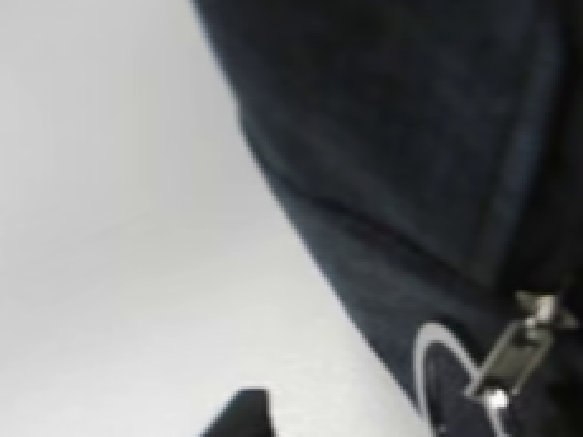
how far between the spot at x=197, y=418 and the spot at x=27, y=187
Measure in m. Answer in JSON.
{"answer_m": 0.068}

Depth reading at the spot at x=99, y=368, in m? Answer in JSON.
{"answer_m": 0.203}

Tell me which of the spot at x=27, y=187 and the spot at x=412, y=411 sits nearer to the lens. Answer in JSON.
{"answer": "spot at x=412, y=411"}

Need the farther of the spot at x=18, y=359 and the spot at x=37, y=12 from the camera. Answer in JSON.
{"answer": "spot at x=37, y=12"}

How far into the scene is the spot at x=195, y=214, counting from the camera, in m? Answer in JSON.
{"answer_m": 0.213}

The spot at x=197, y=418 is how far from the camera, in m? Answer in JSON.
{"answer_m": 0.195}

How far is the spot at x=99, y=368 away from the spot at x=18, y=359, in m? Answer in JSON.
{"answer_m": 0.018}

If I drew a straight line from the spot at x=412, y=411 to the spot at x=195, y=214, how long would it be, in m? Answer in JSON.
{"answer_m": 0.065}

